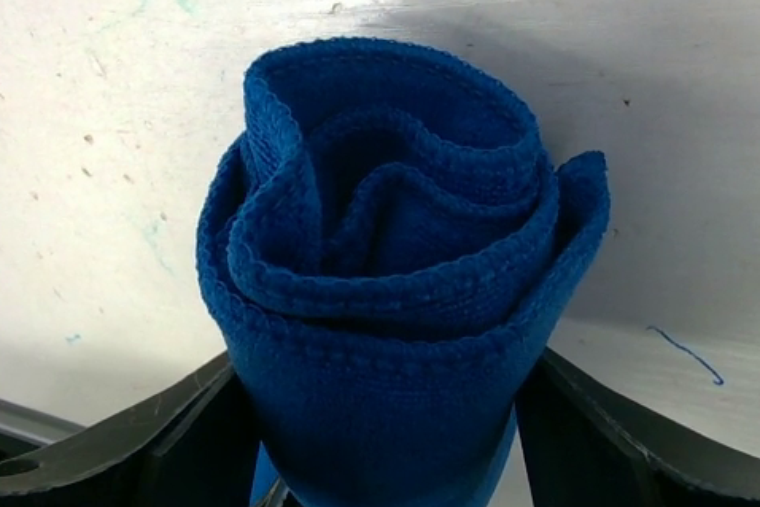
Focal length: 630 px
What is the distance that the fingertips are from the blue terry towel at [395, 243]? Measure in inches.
Roughly 2 in

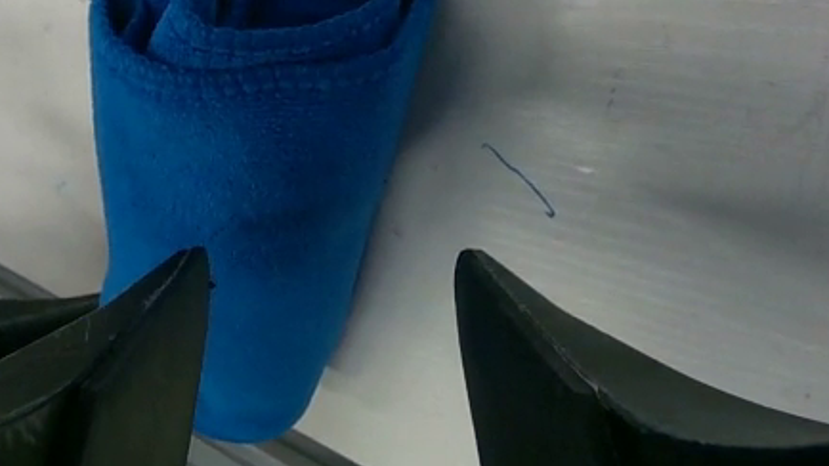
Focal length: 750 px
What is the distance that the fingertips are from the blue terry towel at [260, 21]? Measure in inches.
Roughly 2 in

